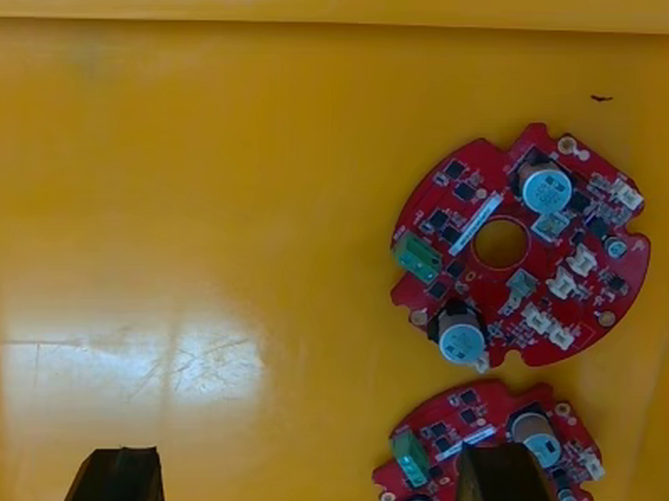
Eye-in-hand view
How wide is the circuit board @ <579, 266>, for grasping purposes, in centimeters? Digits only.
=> 8.9
